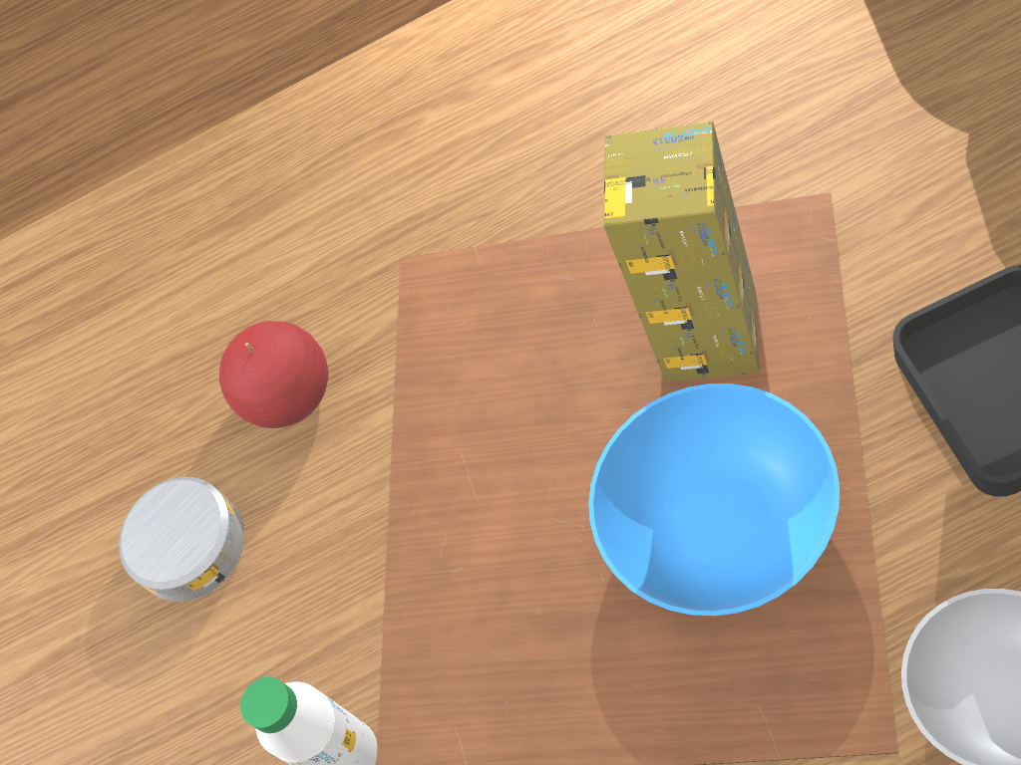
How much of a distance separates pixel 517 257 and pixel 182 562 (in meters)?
0.330

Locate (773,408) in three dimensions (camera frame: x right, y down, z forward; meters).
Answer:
(0.169, 0.017, 0.930)

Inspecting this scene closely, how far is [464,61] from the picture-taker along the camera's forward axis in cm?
119.5

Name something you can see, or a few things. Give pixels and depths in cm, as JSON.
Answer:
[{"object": "box", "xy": [682, 250], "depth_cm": 85.6}, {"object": "bowl", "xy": [714, 499], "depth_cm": 95.0}]

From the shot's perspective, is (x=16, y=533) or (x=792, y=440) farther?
(x=16, y=533)

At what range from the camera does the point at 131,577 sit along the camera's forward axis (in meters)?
1.016

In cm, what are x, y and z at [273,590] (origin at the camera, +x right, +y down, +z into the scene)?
(-16.6, 14.6, 101.6)

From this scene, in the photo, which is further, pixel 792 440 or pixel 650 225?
pixel 792 440

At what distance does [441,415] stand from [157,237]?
32.3cm

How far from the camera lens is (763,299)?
3.325 ft

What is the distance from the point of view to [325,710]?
867 mm

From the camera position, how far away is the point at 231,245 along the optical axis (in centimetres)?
117.2

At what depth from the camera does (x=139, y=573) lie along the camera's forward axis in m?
1.011

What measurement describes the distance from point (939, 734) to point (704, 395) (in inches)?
10.02

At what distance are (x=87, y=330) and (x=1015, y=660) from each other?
74.5cm

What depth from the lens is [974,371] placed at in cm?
94.5

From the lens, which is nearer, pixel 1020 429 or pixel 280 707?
pixel 280 707

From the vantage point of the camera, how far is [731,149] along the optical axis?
1.081 m
